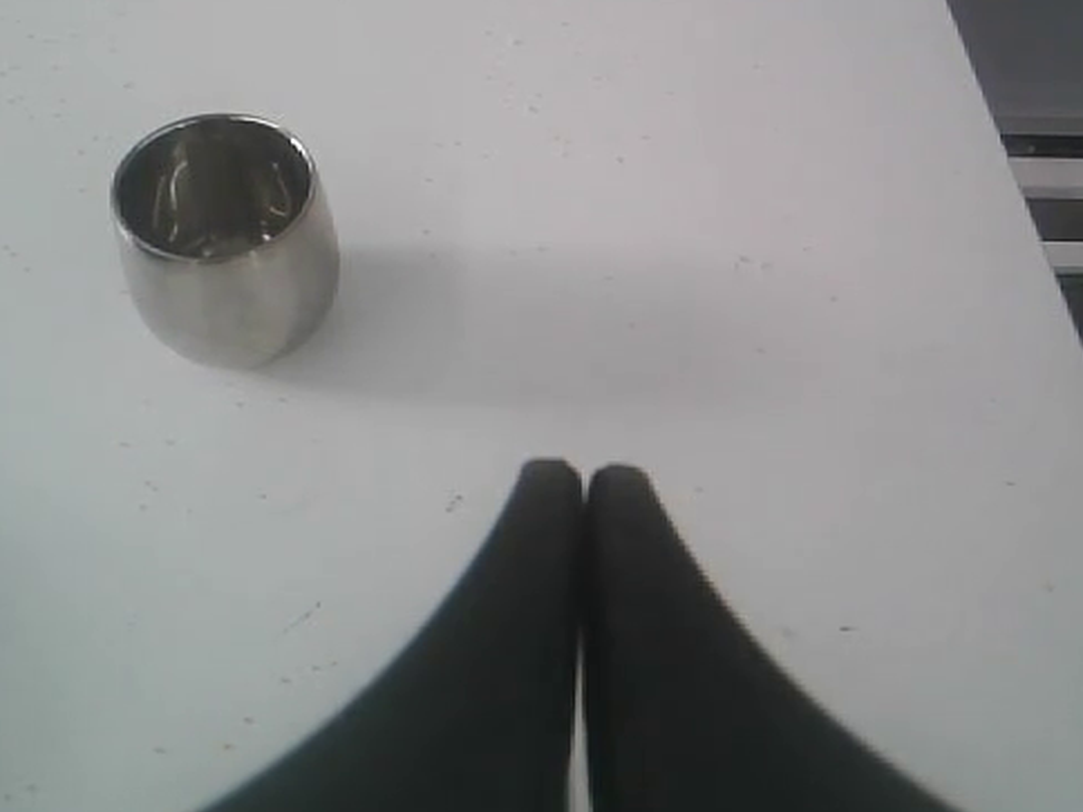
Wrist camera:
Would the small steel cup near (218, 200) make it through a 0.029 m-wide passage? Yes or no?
No
